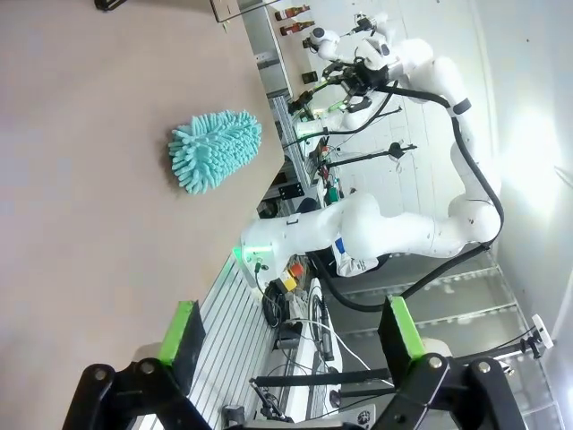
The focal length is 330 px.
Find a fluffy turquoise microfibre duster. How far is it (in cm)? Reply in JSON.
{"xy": [209, 148], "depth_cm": 44.8}
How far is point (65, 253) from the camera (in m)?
0.251
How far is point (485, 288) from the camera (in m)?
3.171
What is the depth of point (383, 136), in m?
2.956
